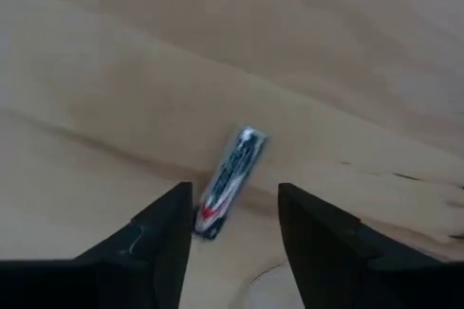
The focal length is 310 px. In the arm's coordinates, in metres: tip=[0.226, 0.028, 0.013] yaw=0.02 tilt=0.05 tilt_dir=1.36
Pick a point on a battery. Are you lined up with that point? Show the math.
Battery: pixel (228, 181)
Going straight down, the gripper lands at: (231, 166)
Error right in the image ~ -0.001 m
Error up in the image ~ -0.007 m
Image right, in the arm's axes = (cos(yaw), sin(yaw)) = (cos(0.02), sin(0.02)) = (1.000, 0.020)
Image up, in the arm's axes = (-sin(yaw), cos(yaw)) = (-0.020, 1.000)
Move = error right * image right + error up * image up = -0.001 * (1.000, 0.020) + (-0.007) * (-0.020, 1.000) = (-0.001, -0.007) m
Target = tip + move = (0.226, 0.028) + (-0.001, -0.007) = (0.225, 0.021) m
Length of the move = sqrt((-0.001)**2 + (-0.007)**2) = 0.007 m
Lined up (within 0.02 m)? 0.007 < 0.02, so yes
